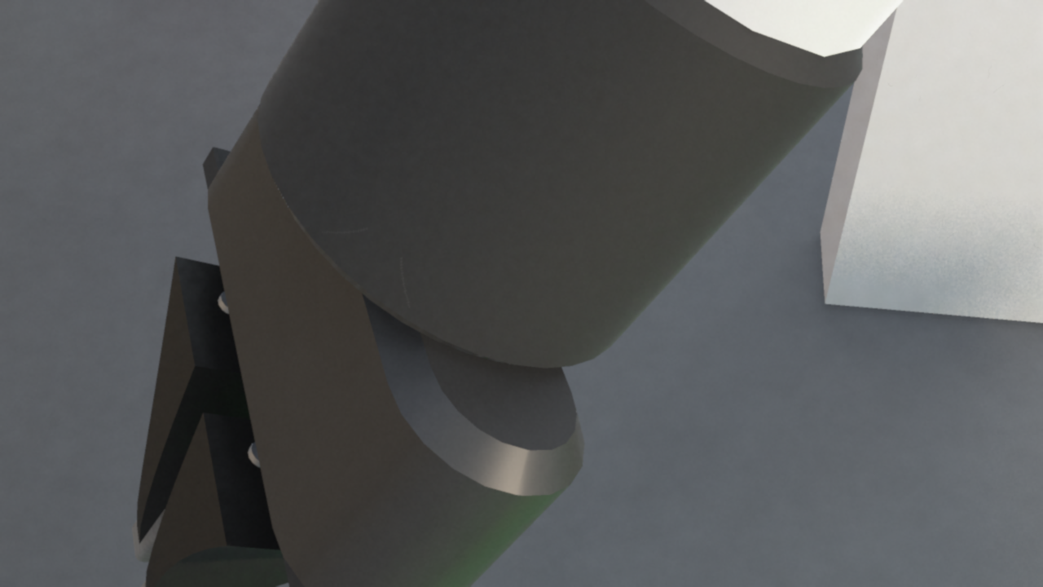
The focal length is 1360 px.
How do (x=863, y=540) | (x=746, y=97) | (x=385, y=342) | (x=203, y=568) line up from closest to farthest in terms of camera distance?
(x=746, y=97) → (x=385, y=342) → (x=203, y=568) → (x=863, y=540)

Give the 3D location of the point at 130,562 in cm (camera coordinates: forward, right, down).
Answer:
(166.5, -47.8, 32.9)

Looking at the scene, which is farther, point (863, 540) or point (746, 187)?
point (863, 540)

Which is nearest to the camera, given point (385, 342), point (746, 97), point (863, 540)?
point (746, 97)

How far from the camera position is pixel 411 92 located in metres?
0.176

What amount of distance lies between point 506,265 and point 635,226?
1.8 centimetres

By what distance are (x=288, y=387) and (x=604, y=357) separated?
1709 millimetres

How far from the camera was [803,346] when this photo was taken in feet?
6.349

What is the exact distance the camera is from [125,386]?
6.120 ft

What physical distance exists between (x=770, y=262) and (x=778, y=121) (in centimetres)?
191.2

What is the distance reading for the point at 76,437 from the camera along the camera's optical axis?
180.1cm

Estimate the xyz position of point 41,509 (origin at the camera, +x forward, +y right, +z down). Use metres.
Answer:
(1.719, -0.606, 0.272)

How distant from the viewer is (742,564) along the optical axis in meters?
1.674

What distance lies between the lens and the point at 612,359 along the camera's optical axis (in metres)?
1.912

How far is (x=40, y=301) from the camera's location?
6.490 ft

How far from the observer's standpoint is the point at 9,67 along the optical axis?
93.75 inches

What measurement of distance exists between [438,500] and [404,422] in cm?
1.2

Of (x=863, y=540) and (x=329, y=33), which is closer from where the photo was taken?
(x=329, y=33)

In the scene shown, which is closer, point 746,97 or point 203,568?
point 746,97

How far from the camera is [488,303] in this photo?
18.8 centimetres

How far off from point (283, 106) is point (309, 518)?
0.061m

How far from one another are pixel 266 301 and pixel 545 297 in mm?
59

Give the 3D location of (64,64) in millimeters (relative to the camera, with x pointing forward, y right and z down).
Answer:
(2389, -802, -401)
